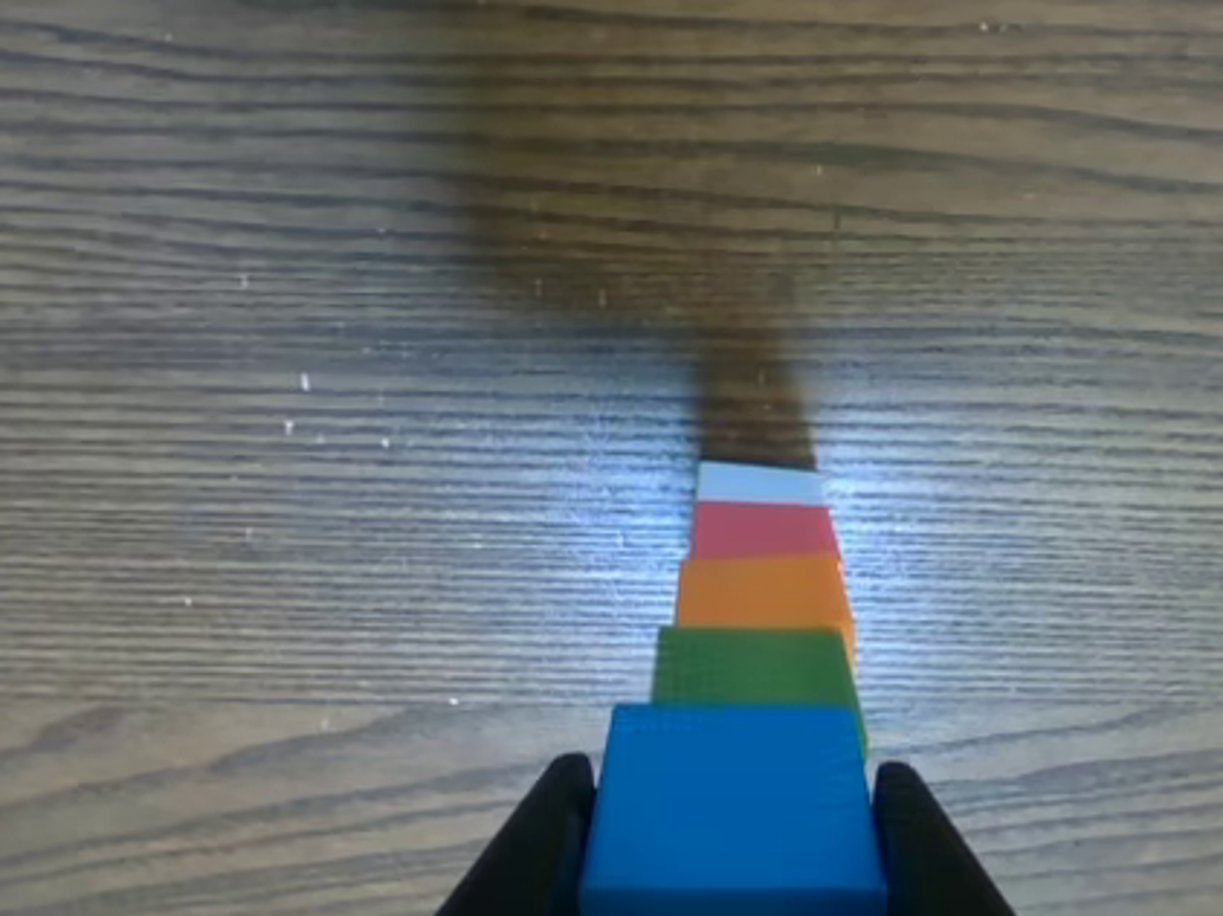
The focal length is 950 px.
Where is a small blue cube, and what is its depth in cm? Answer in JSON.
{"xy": [734, 879], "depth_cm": 7.7}
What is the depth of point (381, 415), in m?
0.202
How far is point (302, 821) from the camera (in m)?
0.240
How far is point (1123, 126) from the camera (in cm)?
18.1
